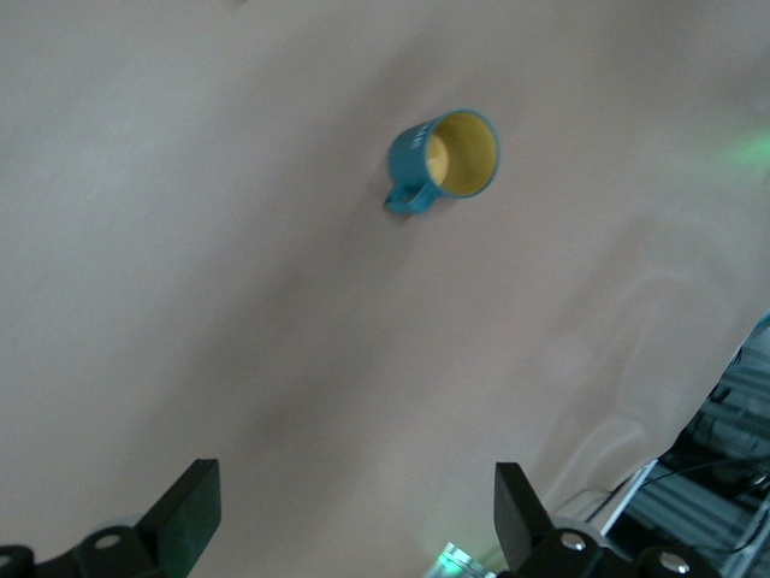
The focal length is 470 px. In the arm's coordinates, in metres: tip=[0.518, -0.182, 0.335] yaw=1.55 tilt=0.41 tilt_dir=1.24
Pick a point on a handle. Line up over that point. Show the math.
Handle: pixel (402, 201)
Where the gripper would land: (248, 293)
Error right in the picture: about 0.156 m
Error up in the picture: about 0.087 m
Picture right, in the arm's axes = (cos(yaw), sin(yaw)) = (cos(1.55), sin(1.55)) = (0.021, 1.000)
Picture up, in the arm's axes = (-sin(yaw), cos(yaw)) = (-1.000, 0.021)
Move = error right * picture right + error up * picture up = 0.156 * (0.021, 1.000) + 0.087 * (-1.000, 0.021) = (-0.084, 0.158) m
New position = tip + move = (0.518, -0.182) + (-0.084, 0.158) = (0.434, -0.024) m
Length of the move = sqrt((-0.084)^2 + 0.158^2) = 0.179 m
Lined up before moving (within 0.02 m)? 0.179 >= 0.02, so no
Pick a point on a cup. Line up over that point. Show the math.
Cup: pixel (448, 155)
Where the gripper would land: (248, 293)
Error right in the picture: about 0.221 m
Error up in the picture: about 0.136 m
Picture right, in the arm's axes = (cos(yaw), sin(yaw)) = (cos(1.55), sin(1.55)) = (0.021, 1.000)
Picture up, in the arm's axes = (-sin(yaw), cos(yaw)) = (-1.000, 0.021)
Move = error right * picture right + error up * picture up = 0.221 * (0.021, 1.000) + 0.136 * (-1.000, 0.021) = (-0.131, 0.224) m
New position = tip + move = (0.518, -0.182) + (-0.131, 0.224) = (0.387, 0.042) m
Length of the move = sqrt((-0.131)^2 + 0.224^2) = 0.259 m
Lined up before moving (within 0.02 m)? 0.259 >= 0.02, so no
